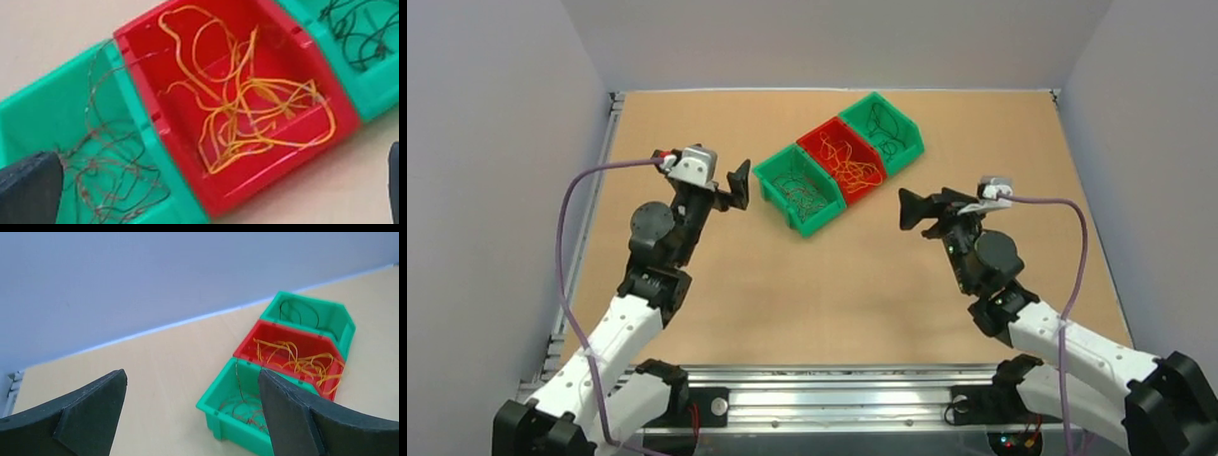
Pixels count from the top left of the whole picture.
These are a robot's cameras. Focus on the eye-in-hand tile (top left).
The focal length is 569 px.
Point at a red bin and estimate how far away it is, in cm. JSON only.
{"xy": [276, 172], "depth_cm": 37.5}
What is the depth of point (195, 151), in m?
0.436
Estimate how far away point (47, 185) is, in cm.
14.0
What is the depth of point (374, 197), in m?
0.370
